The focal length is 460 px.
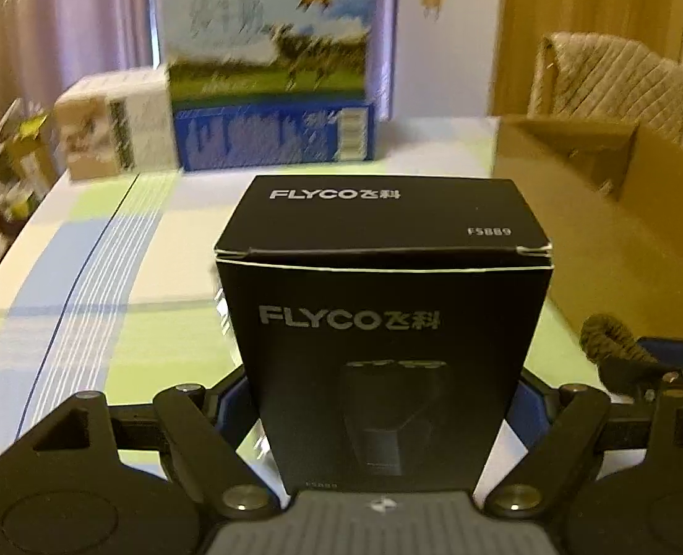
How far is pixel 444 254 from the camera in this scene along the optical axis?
3.51 inches

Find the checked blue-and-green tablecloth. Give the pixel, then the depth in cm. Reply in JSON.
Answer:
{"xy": [86, 257], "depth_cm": 47.1}

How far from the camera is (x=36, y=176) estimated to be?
986 mm

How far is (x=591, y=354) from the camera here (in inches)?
8.37

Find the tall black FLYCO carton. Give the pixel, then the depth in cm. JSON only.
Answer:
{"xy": [383, 331], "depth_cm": 10.0}

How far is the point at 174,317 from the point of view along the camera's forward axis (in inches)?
15.78

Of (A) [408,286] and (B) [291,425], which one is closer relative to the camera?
(A) [408,286]

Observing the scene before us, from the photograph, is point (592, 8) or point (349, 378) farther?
point (592, 8)

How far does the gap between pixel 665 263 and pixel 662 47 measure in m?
0.89

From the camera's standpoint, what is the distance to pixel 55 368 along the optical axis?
34.3cm

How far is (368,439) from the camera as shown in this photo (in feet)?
0.40

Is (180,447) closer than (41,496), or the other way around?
(41,496)

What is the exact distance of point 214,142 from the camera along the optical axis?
60.9 centimetres

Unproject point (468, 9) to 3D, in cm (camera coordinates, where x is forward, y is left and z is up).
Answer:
(85.3, -26.6, 58.1)

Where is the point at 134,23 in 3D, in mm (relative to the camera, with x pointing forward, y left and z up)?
(1301, 735, 853)

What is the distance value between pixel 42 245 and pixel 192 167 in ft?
0.80

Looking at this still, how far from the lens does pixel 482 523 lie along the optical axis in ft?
0.18

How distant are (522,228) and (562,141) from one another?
46.1 cm

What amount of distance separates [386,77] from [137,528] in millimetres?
1671
